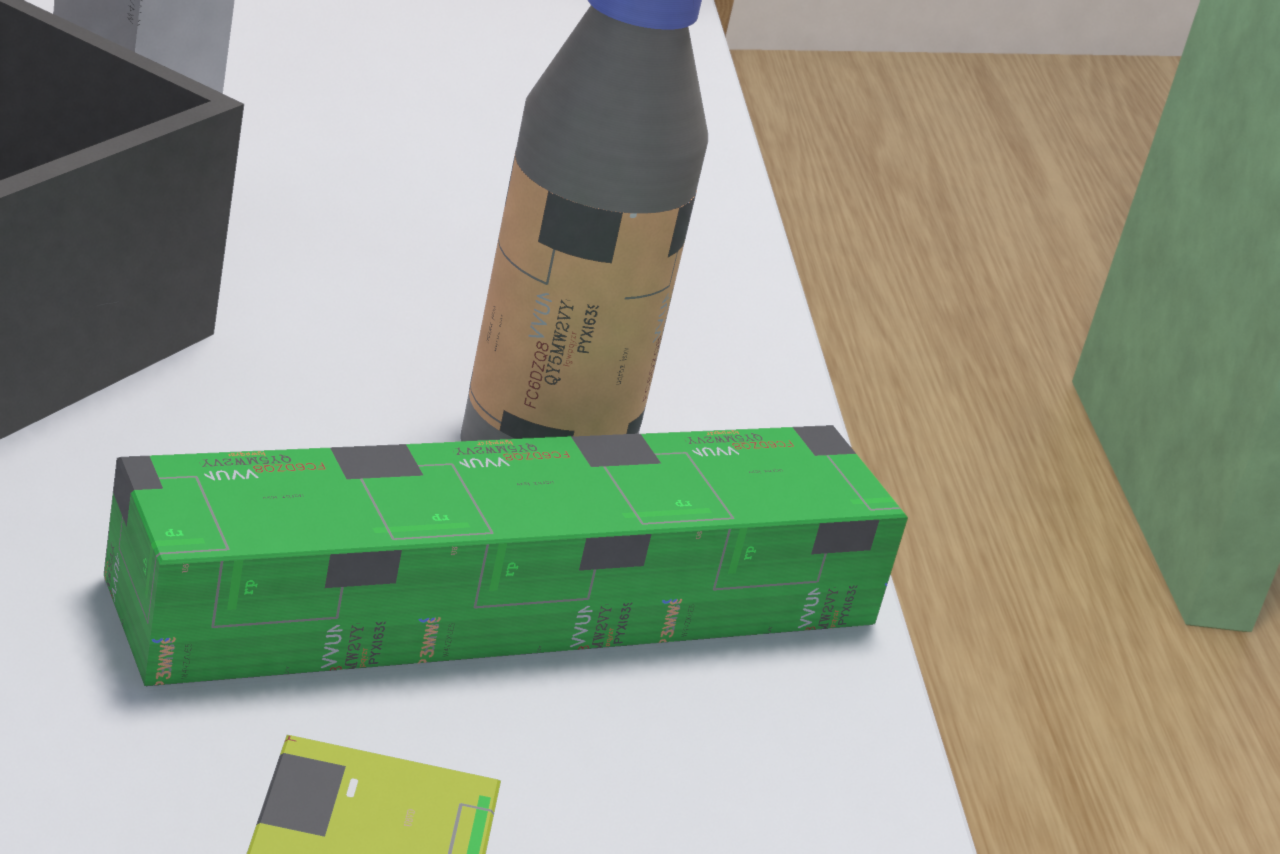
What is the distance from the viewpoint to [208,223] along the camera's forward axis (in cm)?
70.6

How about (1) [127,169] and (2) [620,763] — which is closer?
(2) [620,763]

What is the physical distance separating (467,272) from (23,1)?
16.3 centimetres

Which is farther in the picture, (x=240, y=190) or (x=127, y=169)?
(x=240, y=190)

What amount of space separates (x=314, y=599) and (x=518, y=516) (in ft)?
0.184

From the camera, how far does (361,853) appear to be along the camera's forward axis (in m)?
0.493

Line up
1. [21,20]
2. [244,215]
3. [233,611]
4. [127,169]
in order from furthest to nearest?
1. [244,215]
2. [21,20]
3. [127,169]
4. [233,611]

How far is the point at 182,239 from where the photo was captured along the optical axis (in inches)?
27.48

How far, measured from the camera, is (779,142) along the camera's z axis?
330.3 cm

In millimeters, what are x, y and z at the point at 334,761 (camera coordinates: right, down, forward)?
(-63, 69, 515)

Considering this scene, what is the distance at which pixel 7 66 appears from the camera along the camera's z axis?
73.0cm

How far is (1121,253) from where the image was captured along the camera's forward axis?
276.9 cm

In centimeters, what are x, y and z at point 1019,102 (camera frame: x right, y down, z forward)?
(55.0, -47.0, 360.4)

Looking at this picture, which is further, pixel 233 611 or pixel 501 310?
pixel 501 310

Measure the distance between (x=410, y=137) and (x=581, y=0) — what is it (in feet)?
0.567

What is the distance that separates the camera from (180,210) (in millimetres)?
691

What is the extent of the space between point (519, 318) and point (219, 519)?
0.120 meters

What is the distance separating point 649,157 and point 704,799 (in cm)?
16.7

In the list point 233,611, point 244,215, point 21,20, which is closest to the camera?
point 233,611

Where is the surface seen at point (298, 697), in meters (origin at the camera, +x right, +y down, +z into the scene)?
(-0.082, 0.065, 0.596)

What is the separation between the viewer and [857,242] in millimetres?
3087

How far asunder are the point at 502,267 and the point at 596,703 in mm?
128

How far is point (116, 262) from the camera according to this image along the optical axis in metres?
0.675
